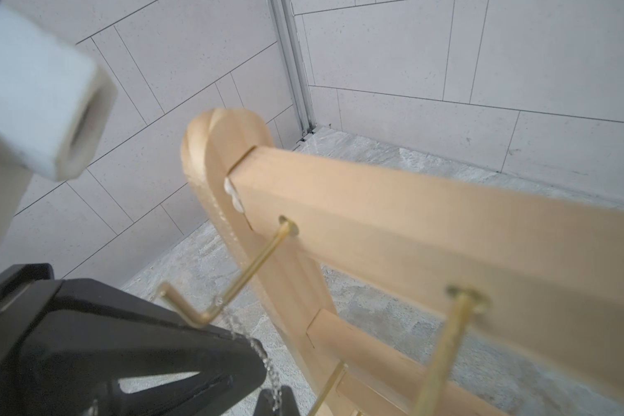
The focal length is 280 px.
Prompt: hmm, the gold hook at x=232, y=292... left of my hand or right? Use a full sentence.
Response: The gold hook at x=232, y=292 lies to the gripper's left.

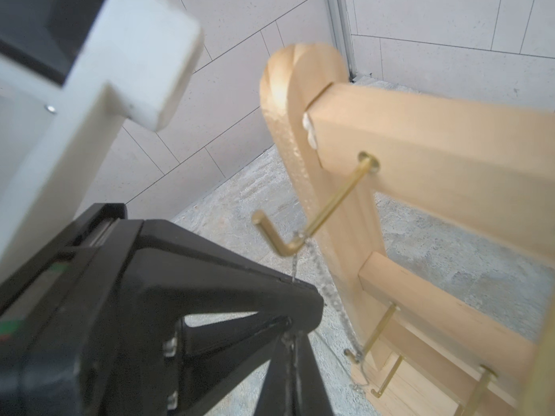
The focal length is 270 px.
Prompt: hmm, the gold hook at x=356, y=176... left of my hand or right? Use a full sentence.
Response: The gold hook at x=356, y=176 lies to the gripper's right.

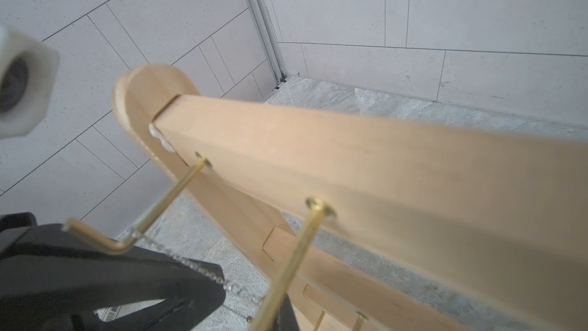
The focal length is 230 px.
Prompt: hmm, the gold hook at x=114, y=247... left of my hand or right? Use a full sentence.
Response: The gold hook at x=114, y=247 lies to the gripper's left.

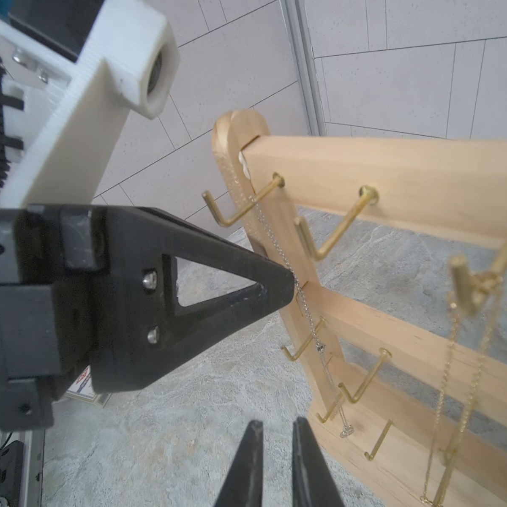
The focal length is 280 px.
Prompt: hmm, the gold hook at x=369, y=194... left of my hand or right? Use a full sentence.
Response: The gold hook at x=369, y=194 lies to the gripper's right.

